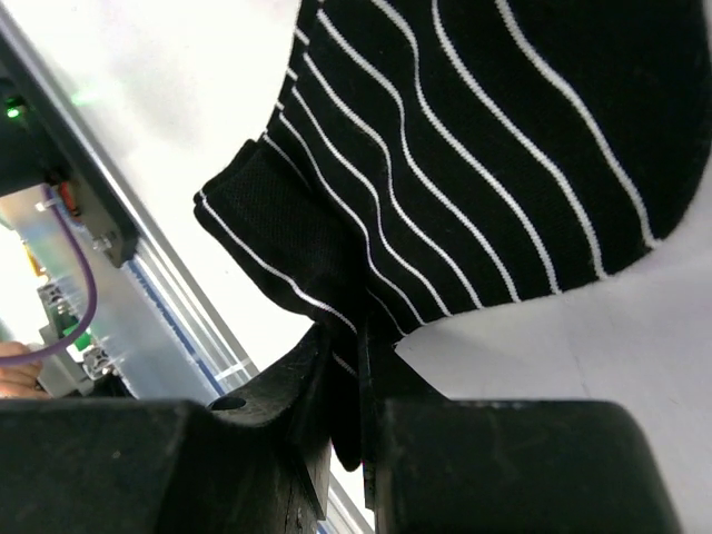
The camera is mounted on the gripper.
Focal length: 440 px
Q1. Estimate depth: the spot at x=181, y=32. In cm, please.
A1. Its depth is about 14.7 centimetres.

Q2. Estimate how far from the lens the spot at x=104, y=198 is. In cm, please.
A2. It's roughly 27.1 centimetres from the lens.

Q3. Is it the spot at x=362, y=258 or the spot at x=282, y=359 that's farther from the camera?
A3. The spot at x=362, y=258 is the farther one.

Q4. Which of these two is further from the camera: the spot at x=164, y=387, the spot at x=583, y=257?
A4. It's the spot at x=164, y=387.

Q5. Find the distance between the spot at x=181, y=32 and the spot at x=362, y=258. In cm, please.
A5. Just about 9.9 centimetres.

